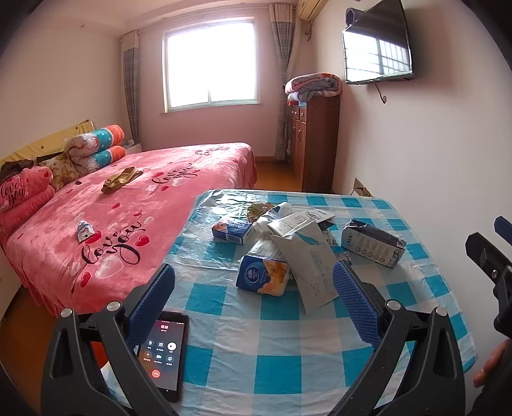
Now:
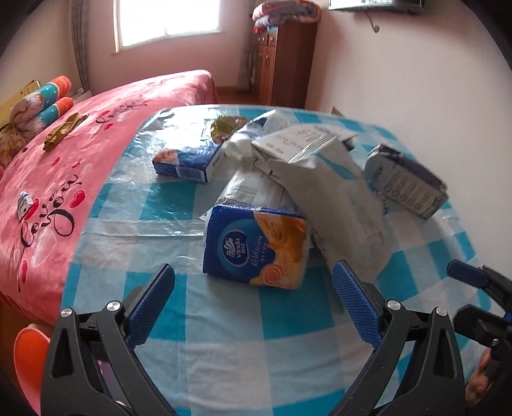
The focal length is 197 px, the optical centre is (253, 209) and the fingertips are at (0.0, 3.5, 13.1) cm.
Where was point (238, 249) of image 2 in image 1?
[254, 275]
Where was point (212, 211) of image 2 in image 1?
[243, 257]
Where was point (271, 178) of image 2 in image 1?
[275, 244]
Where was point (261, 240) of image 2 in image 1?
[265, 271]
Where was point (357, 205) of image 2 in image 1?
[317, 258]
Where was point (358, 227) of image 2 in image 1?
[314, 269]
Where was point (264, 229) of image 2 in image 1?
[267, 267]
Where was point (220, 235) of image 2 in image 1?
[246, 268]
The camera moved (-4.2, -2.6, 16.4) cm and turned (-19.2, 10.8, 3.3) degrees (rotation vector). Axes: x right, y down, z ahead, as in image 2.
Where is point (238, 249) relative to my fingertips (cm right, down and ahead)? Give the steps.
In image 1: (254, 275)
Lens distortion: too large to triangulate
Depth ≈ 13.8 cm
Right of the camera = (x - centre x) × depth / focal length = (238 - 253) × 13.8 / 197 = -1.1 cm
Down from the camera = (y - centre y) × depth / focal length = (249 - 209) × 13.8 / 197 = 2.8 cm
From the fingertips = (right, down, depth) - fingertips = (-1.1, 2.8, 13.8) - (0.0, 3.5, 13.1) = (-1.1, -0.7, 0.7) cm
If I closed now, would that point be between the fingertips? maybe
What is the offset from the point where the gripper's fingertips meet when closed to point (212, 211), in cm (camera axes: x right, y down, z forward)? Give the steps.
In image 1: (243, 257)
Lens distortion: too large to triangulate
Depth ≈ 14.8 cm
Right of the camera = (x - centre x) × depth / focal length = (212 - 253) × 14.8 / 197 = -3.1 cm
Down from the camera = (y - centre y) × depth / focal length = (211 - 209) × 14.8 / 197 = 0.2 cm
From the fingertips = (right, down, depth) - fingertips = (-3.1, 0.2, 14.8) - (0.0, 3.5, 13.1) = (-3.1, -3.3, 1.7) cm
If I closed now, would that point be between the fingertips? no
